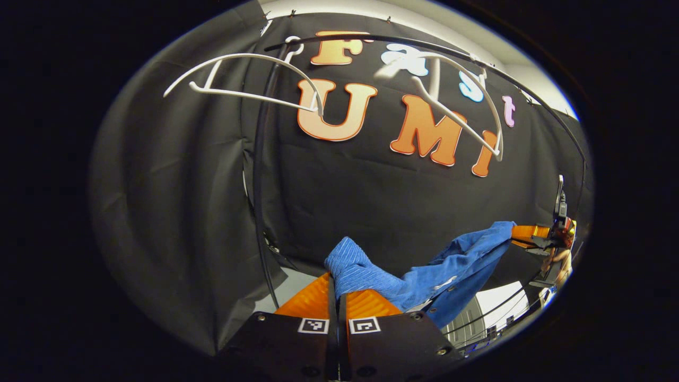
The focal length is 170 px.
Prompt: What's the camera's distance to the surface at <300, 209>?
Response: ~88.2 cm

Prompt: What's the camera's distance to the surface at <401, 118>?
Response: ~60.3 cm

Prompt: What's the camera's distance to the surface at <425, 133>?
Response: ~62.3 cm

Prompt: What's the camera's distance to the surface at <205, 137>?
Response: ~45.9 cm

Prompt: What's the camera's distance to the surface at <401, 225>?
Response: ~85.2 cm

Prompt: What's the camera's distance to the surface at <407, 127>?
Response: ~62.0 cm

